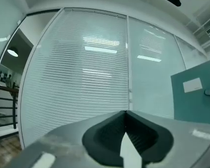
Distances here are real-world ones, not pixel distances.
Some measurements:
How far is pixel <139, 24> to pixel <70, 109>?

1.378 m

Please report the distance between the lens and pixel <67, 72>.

0.666 m

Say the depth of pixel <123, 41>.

0.770 m

